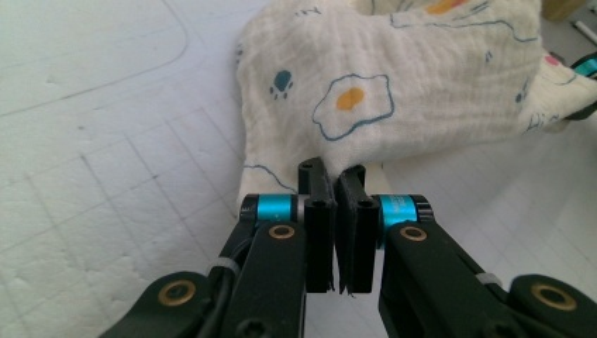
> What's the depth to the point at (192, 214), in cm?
13.5 centimeters
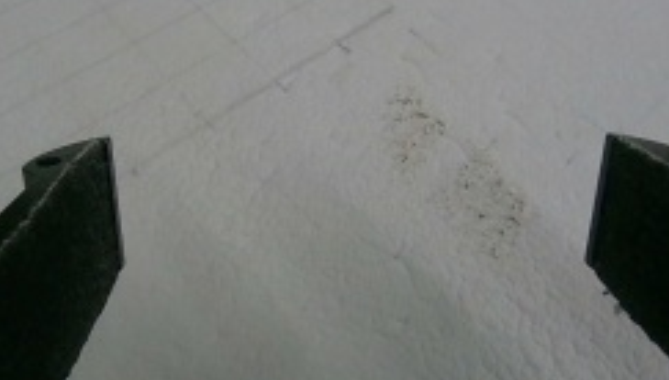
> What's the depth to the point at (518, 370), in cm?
13.2 centimeters
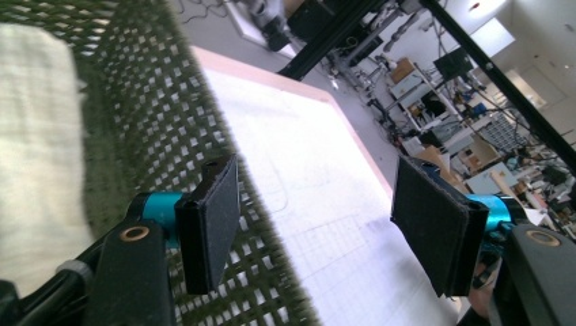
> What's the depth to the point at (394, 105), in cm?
424.2 centimeters
